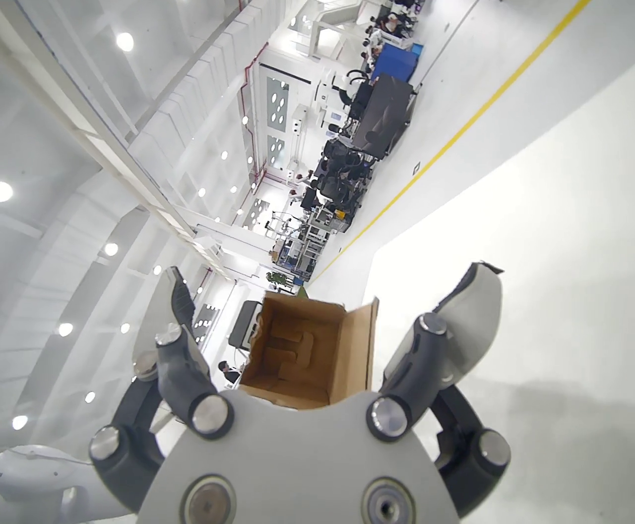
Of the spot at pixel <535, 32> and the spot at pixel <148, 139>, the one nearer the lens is the spot at pixel <535, 32>.
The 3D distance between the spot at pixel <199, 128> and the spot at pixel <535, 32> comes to 4.6 metres.
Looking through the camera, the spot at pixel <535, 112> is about 1.0 metres away.
